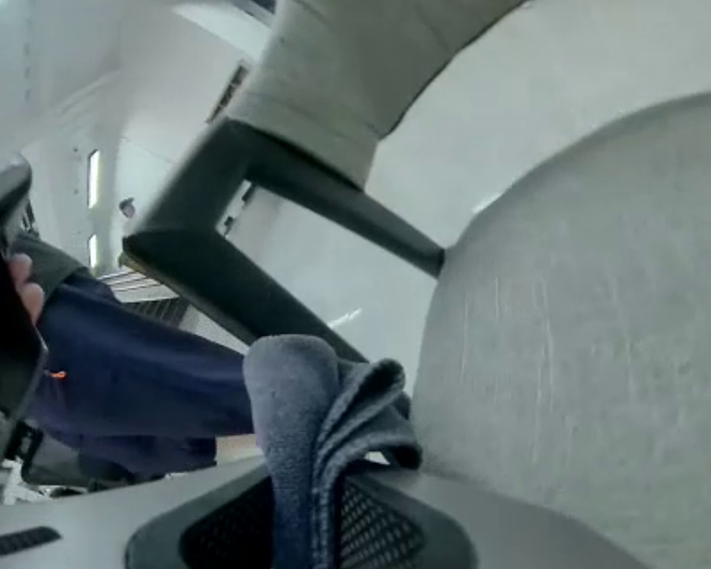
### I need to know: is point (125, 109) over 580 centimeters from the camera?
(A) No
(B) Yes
A

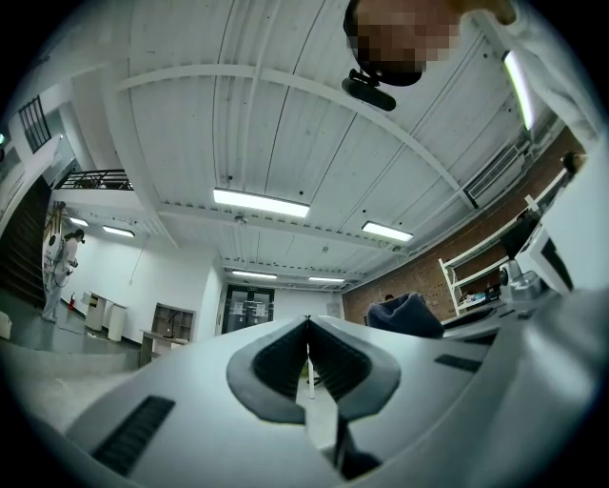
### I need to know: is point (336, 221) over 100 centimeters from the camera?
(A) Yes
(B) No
A

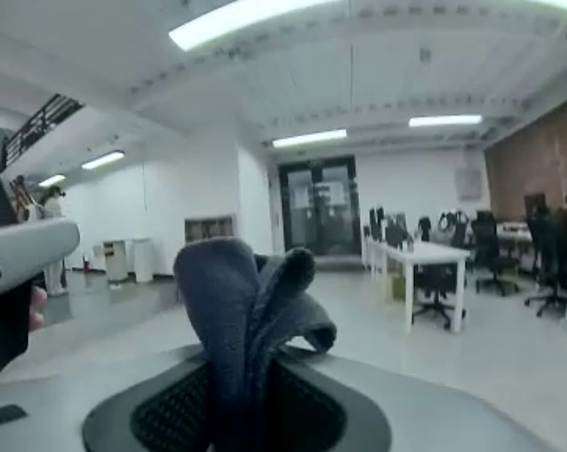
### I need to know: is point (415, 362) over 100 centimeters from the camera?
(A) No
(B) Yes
B

